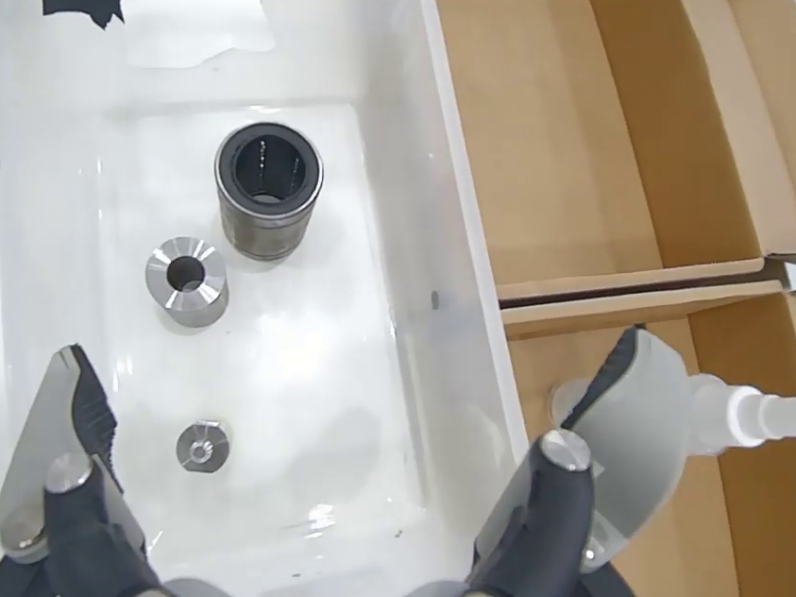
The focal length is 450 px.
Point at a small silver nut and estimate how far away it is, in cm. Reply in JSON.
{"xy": [205, 445], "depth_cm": 22.8}
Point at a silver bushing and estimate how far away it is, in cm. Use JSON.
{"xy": [189, 280], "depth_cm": 22.9}
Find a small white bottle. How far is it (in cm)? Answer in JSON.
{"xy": [749, 417], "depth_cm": 17.7}
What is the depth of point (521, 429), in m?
0.188
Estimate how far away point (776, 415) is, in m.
0.168
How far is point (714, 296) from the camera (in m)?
0.248
